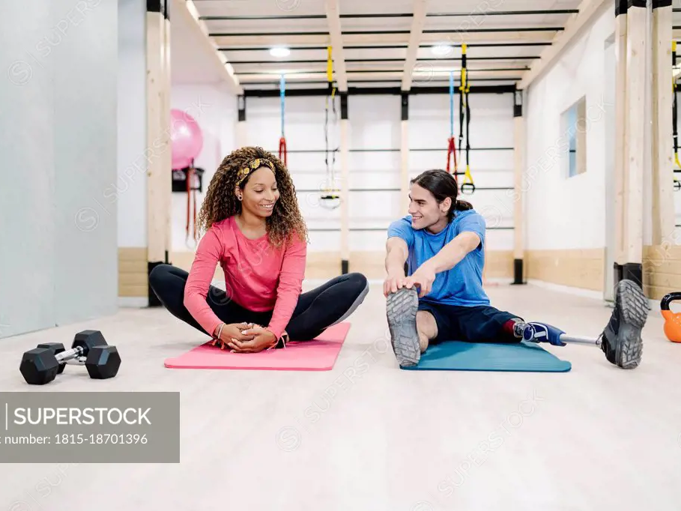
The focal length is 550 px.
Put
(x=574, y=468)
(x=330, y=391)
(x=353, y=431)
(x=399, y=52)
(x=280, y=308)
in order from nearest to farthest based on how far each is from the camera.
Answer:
(x=574, y=468), (x=353, y=431), (x=330, y=391), (x=280, y=308), (x=399, y=52)

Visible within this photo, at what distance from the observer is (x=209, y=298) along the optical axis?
2.28 m

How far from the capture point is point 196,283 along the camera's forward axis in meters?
2.09

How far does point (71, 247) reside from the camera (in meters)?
3.10

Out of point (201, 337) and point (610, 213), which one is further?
point (610, 213)

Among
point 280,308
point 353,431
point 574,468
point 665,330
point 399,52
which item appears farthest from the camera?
point 399,52

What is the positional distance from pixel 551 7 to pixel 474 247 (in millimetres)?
3814

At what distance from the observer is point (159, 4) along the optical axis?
4.31 metres

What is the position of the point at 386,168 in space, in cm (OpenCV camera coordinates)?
(58, -112, 709)

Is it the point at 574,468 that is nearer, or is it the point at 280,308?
the point at 574,468

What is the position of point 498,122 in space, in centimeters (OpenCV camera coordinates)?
(201, -169, 703)

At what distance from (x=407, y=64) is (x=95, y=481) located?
5642mm

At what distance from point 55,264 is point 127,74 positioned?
77.9 inches

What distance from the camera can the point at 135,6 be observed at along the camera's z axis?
169 inches

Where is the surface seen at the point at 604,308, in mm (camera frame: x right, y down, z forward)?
(1893, 378, 3961)

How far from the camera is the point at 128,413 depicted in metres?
1.29

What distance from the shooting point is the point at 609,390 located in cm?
158

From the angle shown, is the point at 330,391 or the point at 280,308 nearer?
the point at 330,391

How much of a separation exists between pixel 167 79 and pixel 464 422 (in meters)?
3.93

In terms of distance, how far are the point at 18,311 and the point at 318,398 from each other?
1882 mm

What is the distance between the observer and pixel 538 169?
6.50m

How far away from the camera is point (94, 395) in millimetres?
1480

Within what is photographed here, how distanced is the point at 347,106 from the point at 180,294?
203 inches
